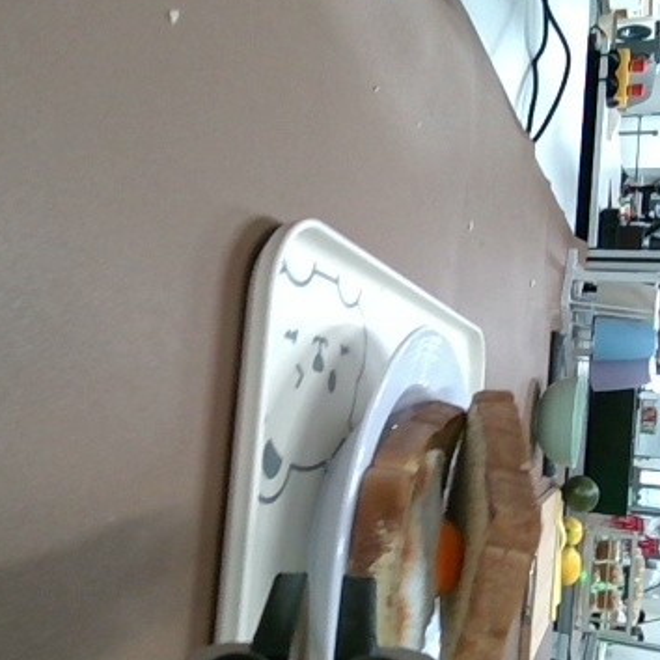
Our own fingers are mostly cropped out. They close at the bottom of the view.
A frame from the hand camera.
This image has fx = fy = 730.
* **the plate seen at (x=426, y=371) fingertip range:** 216 mm
